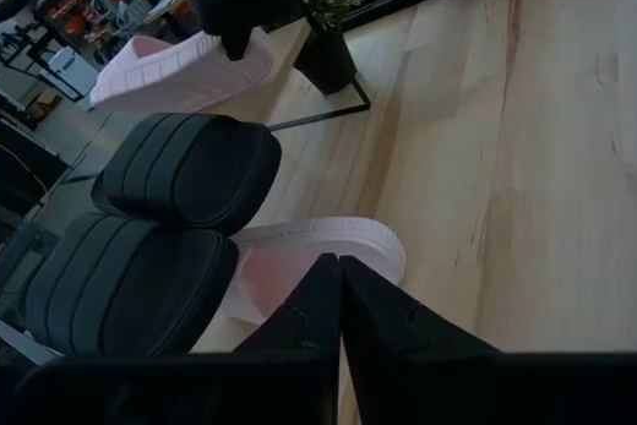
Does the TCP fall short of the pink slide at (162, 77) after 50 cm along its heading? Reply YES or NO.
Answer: NO
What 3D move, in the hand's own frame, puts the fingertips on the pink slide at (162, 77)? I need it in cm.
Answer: left: 14 cm / up: 4 cm / forward: 28 cm
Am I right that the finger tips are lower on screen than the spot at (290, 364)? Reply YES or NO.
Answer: NO
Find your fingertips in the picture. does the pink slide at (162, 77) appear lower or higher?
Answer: higher
